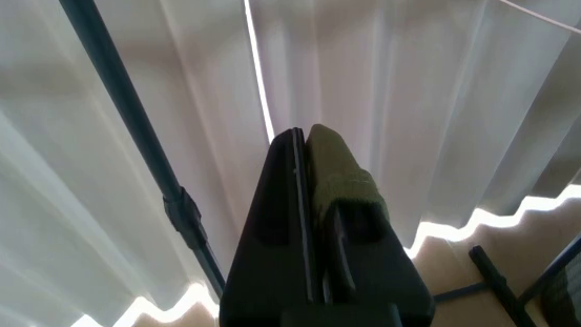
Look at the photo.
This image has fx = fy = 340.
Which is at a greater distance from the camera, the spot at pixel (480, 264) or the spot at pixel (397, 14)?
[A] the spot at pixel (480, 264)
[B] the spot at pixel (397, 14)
[A] the spot at pixel (480, 264)
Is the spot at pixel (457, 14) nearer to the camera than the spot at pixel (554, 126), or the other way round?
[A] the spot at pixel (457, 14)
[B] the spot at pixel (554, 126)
[A] the spot at pixel (457, 14)
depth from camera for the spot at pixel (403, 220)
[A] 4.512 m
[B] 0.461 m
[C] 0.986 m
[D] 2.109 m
[C] 0.986 m
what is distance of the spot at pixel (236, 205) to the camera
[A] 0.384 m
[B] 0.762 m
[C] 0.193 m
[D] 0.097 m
[B] 0.762 m
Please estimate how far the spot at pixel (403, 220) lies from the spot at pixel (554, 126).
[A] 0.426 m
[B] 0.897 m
[A] 0.426 m
